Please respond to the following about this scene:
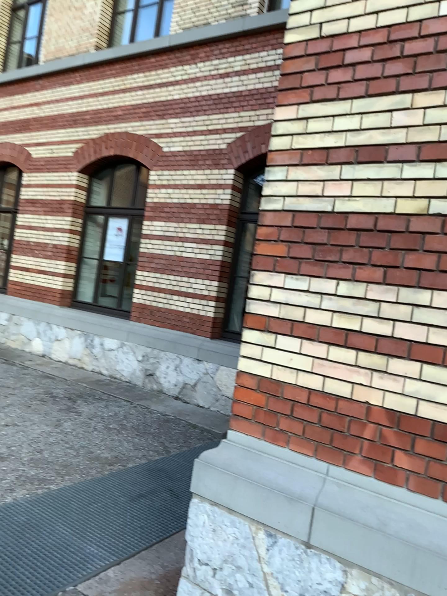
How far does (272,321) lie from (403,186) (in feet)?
2.61

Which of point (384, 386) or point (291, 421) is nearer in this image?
point (384, 386)

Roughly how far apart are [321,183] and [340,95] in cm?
39

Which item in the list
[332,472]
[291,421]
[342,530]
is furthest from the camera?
[291,421]

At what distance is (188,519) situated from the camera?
2.31 m

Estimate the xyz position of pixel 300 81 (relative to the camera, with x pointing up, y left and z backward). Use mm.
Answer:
(967, -357, -2283)

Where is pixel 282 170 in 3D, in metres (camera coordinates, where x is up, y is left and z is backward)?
(0.56, -0.27, -2.29)

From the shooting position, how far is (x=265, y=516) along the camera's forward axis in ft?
6.80

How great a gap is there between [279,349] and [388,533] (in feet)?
2.72

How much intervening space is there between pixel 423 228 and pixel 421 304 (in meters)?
0.30

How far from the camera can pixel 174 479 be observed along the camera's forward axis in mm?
4254

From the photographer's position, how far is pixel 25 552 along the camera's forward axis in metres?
2.88

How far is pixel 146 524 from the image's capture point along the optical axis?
339cm

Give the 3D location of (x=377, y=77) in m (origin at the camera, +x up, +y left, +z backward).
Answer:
(0.90, -0.65, -2.08)

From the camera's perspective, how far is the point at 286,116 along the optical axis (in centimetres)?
230

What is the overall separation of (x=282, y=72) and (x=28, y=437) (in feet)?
12.7

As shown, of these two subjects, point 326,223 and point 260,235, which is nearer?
point 326,223

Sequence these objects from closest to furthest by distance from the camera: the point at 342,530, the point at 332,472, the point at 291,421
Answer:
1. the point at 342,530
2. the point at 332,472
3. the point at 291,421

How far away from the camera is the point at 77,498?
12.0 ft

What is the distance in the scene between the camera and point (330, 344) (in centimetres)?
210

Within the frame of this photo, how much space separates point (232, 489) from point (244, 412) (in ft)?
1.11

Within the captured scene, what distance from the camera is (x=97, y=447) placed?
186 inches

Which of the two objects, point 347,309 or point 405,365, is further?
point 347,309
